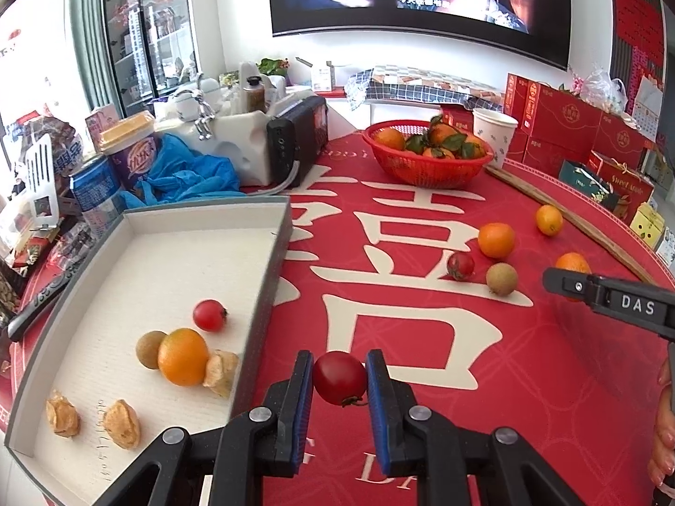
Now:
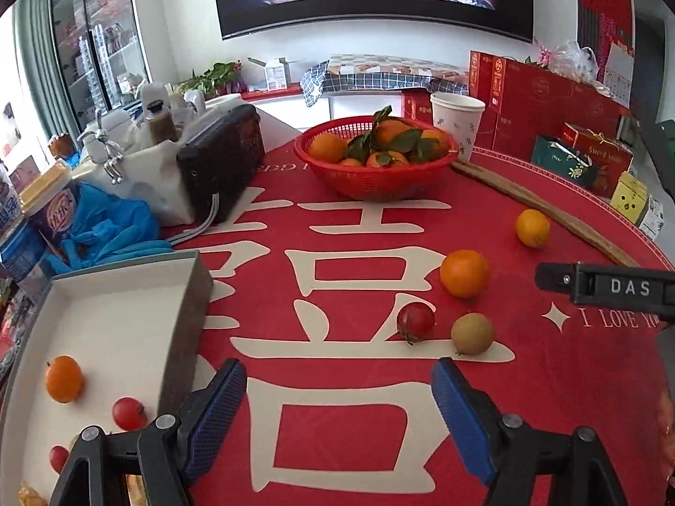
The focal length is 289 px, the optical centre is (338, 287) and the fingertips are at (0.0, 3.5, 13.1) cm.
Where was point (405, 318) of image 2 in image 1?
[453, 262]
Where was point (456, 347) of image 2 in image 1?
[490, 287]
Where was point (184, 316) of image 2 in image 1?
[277, 245]
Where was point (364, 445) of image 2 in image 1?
[421, 348]
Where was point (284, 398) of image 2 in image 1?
[357, 310]
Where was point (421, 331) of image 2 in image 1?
[465, 273]
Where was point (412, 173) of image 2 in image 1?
[459, 166]
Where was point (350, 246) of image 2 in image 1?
[407, 215]
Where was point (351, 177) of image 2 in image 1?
[411, 163]
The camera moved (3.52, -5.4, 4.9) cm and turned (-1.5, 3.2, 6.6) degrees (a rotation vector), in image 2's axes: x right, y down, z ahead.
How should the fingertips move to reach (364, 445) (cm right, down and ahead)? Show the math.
Match in image 1: (421, 348)
Lens distortion: too large to triangulate
Estimated depth ≈ 13.6 cm
Right of the camera ≈ 1.4 cm
Down from the camera ≈ 8.3 cm
Offset = (right, down, depth) - fingertips = (1.4, 8.3, 13.6) - (0.0, 3.5, 13.1) = (1.4, 4.8, 0.5) cm
Between the fingers? no
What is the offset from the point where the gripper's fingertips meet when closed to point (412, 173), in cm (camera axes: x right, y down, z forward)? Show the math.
Match in image 1: (459, 166)
Lens distortion: too large to triangulate
Estimated depth ≈ 22.3 cm
Right of the camera ≈ 6.2 cm
Down from the camera ≈ -9.5 cm
Offset = (right, down, depth) - fingertips = (6.2, -9.5, 22.3) - (0.0, 3.5, 13.1) = (6.2, -13.0, 9.2) cm
Between the fingers? no
